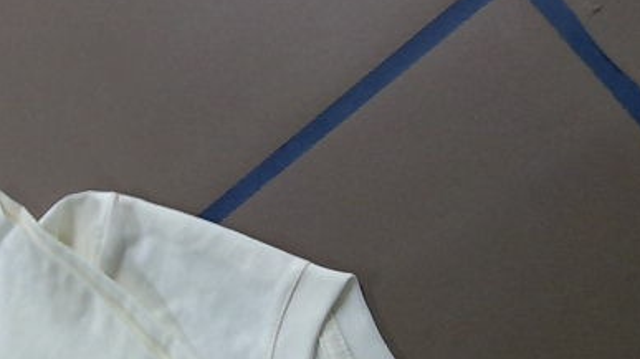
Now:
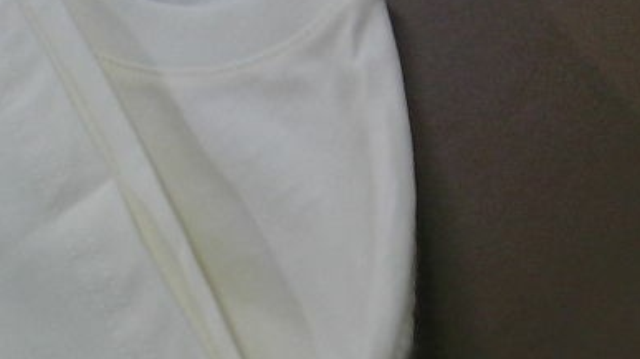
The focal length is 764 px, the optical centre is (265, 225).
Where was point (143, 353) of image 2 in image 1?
out of view
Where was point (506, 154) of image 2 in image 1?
out of view
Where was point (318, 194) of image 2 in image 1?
out of view
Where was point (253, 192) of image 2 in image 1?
out of view
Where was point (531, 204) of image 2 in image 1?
out of view
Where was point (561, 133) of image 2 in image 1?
out of view
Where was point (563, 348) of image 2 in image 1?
out of view
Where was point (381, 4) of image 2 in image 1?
out of view
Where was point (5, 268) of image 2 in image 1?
out of view
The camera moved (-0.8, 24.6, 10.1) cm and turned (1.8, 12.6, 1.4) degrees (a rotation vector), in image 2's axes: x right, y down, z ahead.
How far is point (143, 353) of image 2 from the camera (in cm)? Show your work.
Match in image 1: out of view, so can't triangulate
Depth ≈ 21.5 cm
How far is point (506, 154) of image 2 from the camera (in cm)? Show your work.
Match in image 1: out of view, so can't triangulate
Depth ≈ 21.3 cm
